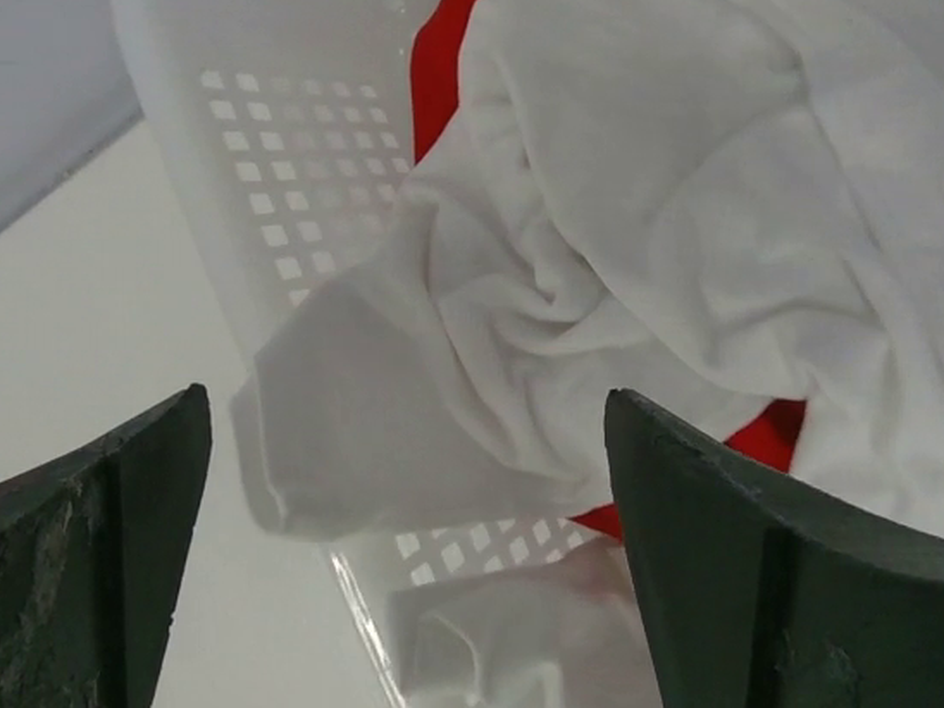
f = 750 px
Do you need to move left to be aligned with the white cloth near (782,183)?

nope

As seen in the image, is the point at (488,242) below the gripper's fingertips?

nope

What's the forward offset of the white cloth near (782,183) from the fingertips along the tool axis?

approx. 60 mm

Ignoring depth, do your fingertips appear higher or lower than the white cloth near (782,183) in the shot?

lower

